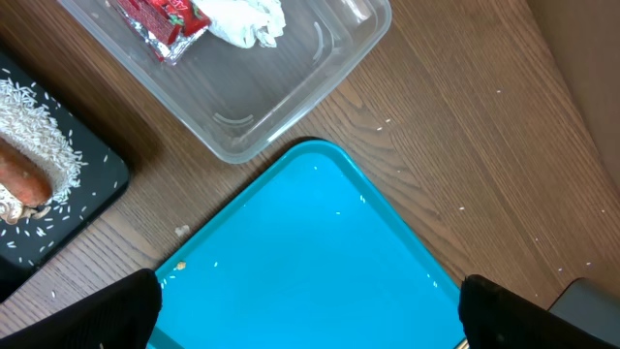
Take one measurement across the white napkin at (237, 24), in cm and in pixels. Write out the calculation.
Real span ≈ 6.5 cm
Endpoints: (212, 24), (285, 24)
Span in pixels = 285 − 212 = 73 px
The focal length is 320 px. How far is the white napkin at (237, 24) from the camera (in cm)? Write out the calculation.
Distance = focal length × real span / span in pixels = 320 × 6.5 / 73 = 28.5 cm
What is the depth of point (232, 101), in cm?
32.7
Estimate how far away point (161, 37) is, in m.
0.260
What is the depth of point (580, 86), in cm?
41.5
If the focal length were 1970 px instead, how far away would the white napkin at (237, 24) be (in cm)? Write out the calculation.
Distance = focal length × real span / span in pixels = 1970 × 6.5 / 73 = 175.4 cm
